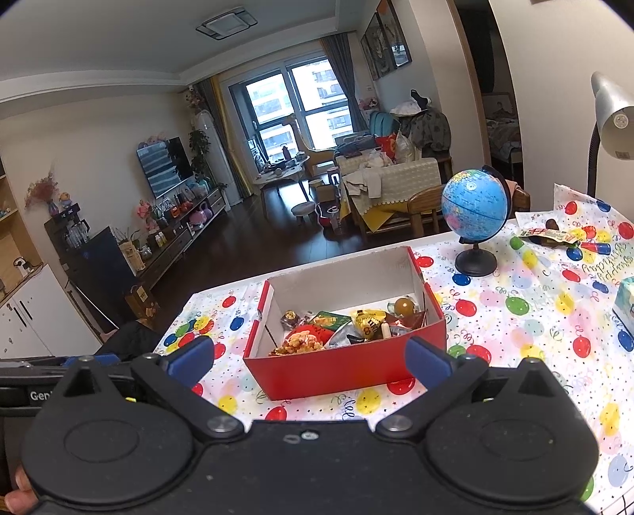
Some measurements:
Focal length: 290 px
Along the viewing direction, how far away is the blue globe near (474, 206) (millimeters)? Its depth is about 448 millimeters.
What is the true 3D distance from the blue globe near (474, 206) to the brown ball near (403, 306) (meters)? Close to 0.216 meters.
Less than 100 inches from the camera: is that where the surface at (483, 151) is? yes
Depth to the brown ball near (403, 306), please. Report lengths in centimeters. I'd estimate 49.1 centimeters.
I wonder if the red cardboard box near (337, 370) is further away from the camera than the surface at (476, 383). yes
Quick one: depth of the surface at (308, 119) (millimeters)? That's 4504 millimeters.
